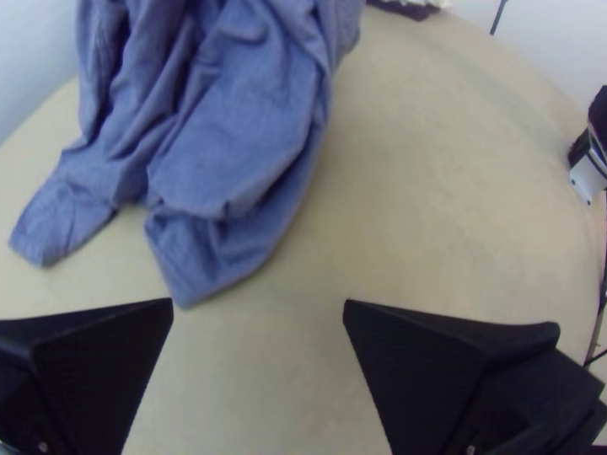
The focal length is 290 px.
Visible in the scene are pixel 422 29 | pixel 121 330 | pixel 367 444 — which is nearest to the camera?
pixel 121 330

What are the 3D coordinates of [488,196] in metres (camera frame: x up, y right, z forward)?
(0.029, 0.176, 0.234)

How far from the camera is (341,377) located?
17.1 cm

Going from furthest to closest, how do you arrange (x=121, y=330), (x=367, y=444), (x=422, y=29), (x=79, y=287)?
(x=422, y=29) → (x=79, y=287) → (x=367, y=444) → (x=121, y=330)

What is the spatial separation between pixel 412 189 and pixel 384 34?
0.881ft

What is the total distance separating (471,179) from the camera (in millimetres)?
240

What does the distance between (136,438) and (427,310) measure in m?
0.23

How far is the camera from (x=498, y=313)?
0.624 ft

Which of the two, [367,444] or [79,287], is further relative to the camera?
[79,287]

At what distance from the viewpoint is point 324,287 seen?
0.20 metres

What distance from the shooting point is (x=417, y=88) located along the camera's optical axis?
0.29 metres

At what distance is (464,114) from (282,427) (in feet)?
1.13

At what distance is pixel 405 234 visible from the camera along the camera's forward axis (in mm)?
214

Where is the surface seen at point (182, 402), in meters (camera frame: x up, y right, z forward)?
(-0.117, -0.076, 0.156)

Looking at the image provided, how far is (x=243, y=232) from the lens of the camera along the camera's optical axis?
190mm

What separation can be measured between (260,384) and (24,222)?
0.887ft

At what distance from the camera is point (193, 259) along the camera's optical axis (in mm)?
183

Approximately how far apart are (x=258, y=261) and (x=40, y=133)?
0.35m

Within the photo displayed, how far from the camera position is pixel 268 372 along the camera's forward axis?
0.556ft

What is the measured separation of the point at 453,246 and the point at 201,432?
0.23 m

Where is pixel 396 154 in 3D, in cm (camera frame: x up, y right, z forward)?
(6.4, 8.4, 24.5)

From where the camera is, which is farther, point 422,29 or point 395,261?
point 422,29
